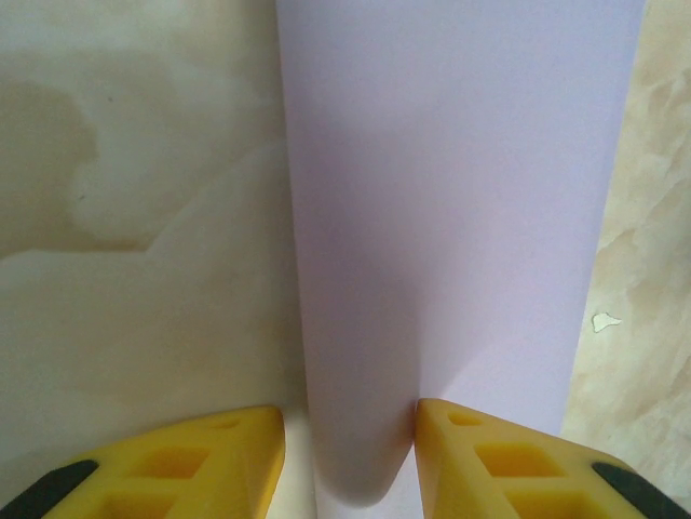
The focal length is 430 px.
Prompt: Does the paper at 455,124 lie on the left-hand or right-hand side of the gripper?
Response: right

Prompt: I'm the arm. In my wrist camera, how far is the paper at 455,124 above or below where I'm pointing? A rough figure will do. Don't use digits.
Response: sixty millimetres up

Prompt: Given the gripper's current pointing direction, how far ahead of the fingertips is the paper at 455,124? A rough figure will do. Don't use digits.
Response: nineteen millimetres

